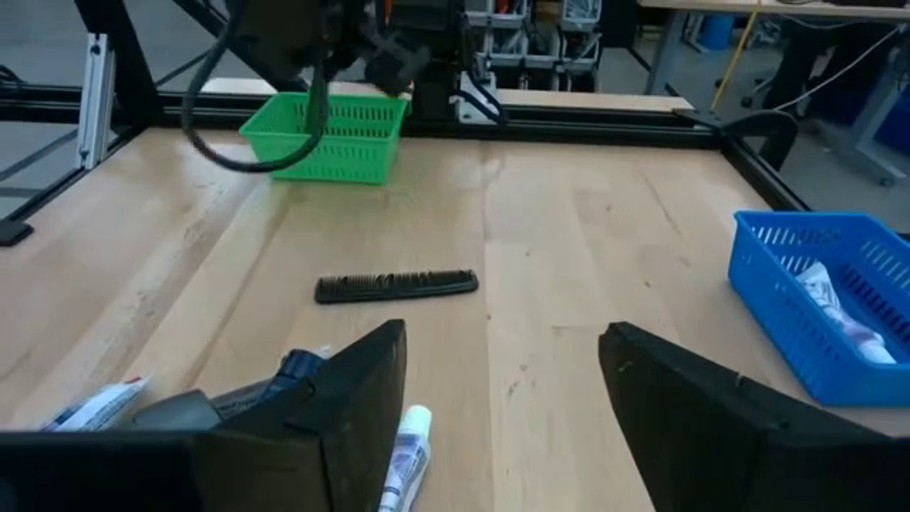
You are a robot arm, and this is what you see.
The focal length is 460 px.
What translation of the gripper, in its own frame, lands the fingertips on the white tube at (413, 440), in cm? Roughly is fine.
left 4 cm, then down 12 cm, then forward 10 cm
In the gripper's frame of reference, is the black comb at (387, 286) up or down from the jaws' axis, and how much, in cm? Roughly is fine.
down 9 cm
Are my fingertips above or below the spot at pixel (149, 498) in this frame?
above
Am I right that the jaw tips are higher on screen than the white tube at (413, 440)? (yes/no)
yes
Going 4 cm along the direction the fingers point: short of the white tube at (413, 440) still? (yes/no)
yes
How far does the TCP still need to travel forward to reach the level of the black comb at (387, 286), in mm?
234 mm
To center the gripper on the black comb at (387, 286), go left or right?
left
